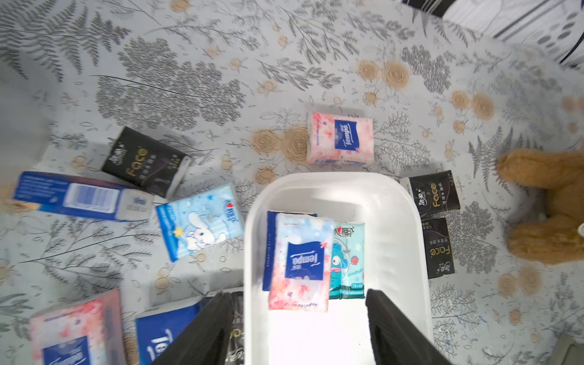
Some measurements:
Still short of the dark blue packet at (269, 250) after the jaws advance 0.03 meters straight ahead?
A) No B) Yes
B
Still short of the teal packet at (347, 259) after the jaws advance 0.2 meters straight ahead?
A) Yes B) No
B
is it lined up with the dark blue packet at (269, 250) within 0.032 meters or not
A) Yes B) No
B
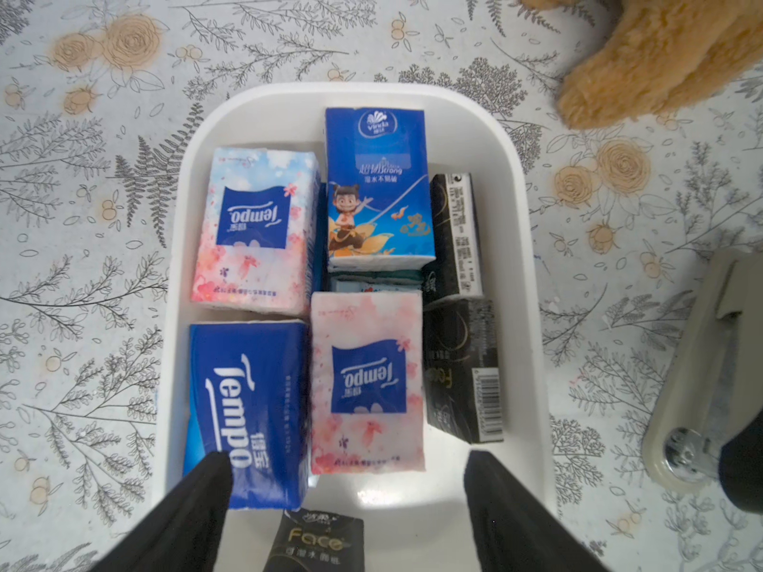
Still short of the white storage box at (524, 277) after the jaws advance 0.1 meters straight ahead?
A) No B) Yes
A
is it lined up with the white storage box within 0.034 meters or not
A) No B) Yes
A
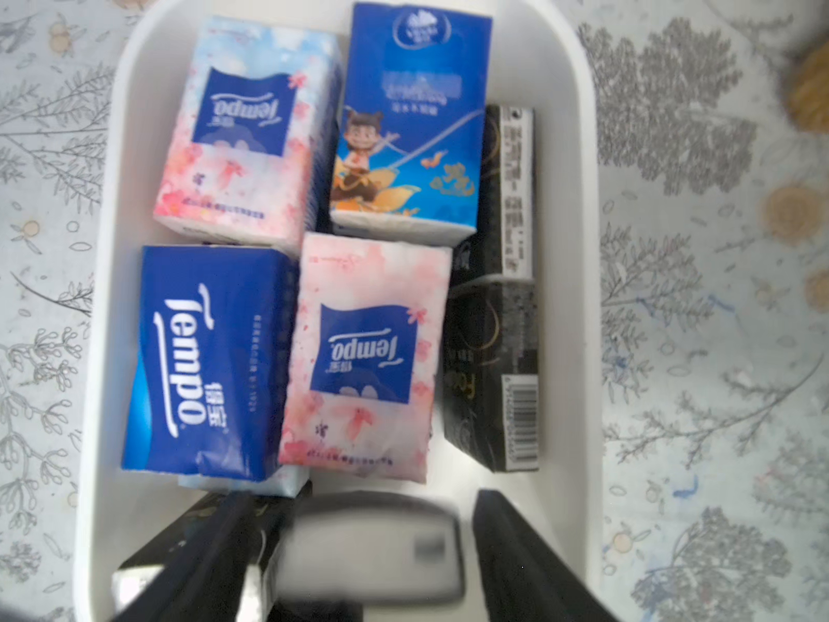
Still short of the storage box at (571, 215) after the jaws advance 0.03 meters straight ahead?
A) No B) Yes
B
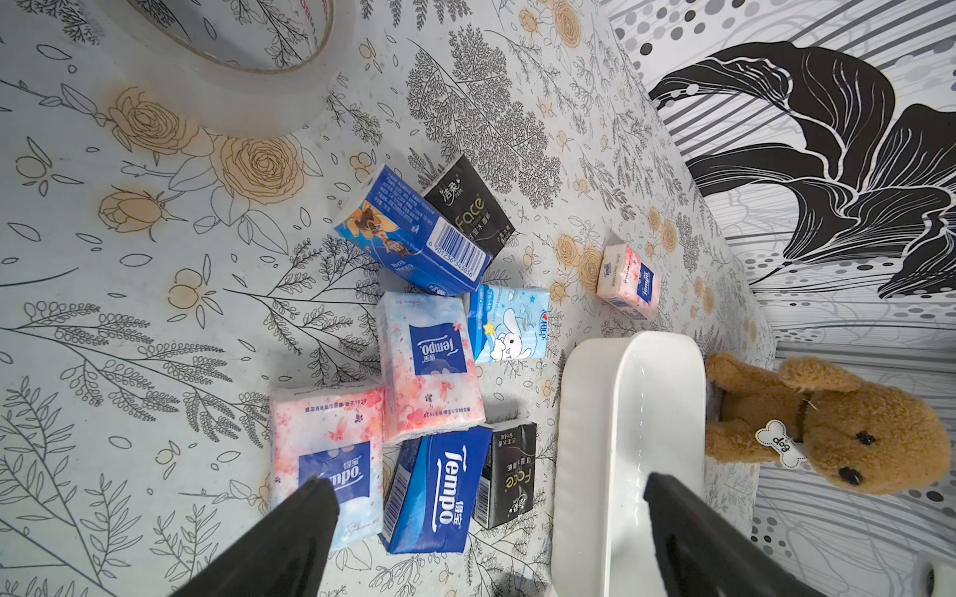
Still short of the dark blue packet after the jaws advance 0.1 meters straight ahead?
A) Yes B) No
B
